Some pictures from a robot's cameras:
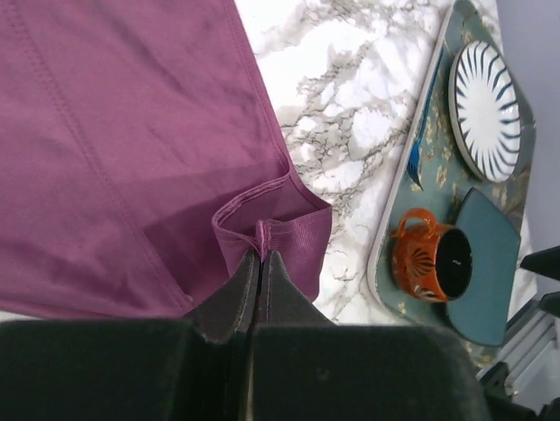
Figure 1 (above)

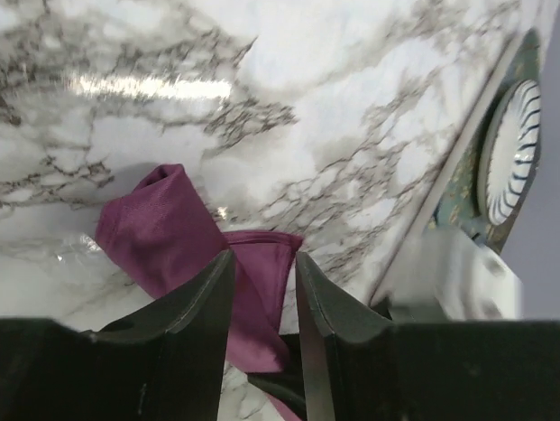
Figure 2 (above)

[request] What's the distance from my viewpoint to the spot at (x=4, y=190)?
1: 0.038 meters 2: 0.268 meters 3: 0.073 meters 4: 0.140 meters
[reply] 4: 0.140 meters
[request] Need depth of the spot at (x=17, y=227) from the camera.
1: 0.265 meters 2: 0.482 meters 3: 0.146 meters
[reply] 3: 0.146 meters
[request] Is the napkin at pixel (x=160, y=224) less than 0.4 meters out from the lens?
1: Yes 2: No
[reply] 1: Yes
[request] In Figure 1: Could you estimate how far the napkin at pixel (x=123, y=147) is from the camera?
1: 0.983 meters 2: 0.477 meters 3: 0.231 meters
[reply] 3: 0.231 meters
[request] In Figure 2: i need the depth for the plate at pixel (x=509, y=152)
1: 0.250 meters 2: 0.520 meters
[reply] 2: 0.520 meters
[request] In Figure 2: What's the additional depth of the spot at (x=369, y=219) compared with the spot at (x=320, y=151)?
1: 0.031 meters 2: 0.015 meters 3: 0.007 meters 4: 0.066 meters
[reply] 4: 0.066 meters
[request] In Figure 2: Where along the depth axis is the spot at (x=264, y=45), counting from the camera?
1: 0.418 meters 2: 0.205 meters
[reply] 2: 0.205 meters
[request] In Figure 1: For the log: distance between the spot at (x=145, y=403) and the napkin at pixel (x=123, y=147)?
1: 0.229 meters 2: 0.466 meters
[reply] 1: 0.229 meters
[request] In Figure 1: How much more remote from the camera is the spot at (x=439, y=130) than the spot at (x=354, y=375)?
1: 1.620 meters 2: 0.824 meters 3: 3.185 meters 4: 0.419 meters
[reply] 4: 0.419 meters
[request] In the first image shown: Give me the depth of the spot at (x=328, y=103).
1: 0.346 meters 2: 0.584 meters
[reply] 1: 0.346 meters
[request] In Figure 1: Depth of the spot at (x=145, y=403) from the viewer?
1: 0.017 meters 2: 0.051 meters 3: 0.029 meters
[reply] 3: 0.029 meters
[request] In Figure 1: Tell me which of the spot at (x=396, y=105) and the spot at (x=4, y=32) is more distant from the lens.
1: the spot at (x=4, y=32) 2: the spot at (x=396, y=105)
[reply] 2: the spot at (x=396, y=105)
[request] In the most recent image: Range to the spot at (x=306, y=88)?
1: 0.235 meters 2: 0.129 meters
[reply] 1: 0.235 meters
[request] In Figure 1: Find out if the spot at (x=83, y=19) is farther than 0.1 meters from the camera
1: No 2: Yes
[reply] 2: Yes
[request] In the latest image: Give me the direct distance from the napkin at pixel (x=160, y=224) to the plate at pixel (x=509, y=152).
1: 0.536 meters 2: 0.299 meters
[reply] 1: 0.536 meters
